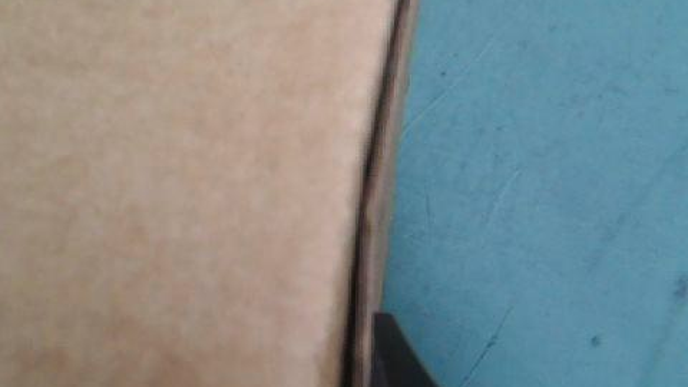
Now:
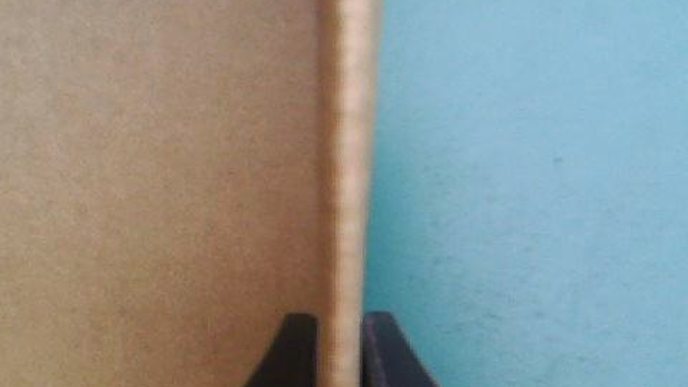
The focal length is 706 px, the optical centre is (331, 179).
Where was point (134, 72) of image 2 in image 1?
out of view
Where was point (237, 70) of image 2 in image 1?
out of view
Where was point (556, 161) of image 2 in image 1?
out of view
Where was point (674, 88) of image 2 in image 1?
out of view
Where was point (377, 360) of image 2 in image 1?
on the gripper
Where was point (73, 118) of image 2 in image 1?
out of view
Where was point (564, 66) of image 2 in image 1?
out of view
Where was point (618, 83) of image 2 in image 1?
out of view
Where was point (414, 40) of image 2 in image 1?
out of view
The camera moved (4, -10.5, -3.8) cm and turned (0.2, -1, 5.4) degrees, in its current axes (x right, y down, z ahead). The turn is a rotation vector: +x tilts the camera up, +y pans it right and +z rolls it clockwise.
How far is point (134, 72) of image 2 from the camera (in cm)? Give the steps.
Same point in image 1: out of view, so can't triangulate
Depth ≈ 15.2 cm
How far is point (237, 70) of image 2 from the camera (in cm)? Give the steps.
Same point in image 1: out of view, so can't triangulate
Depth ≈ 14.9 cm
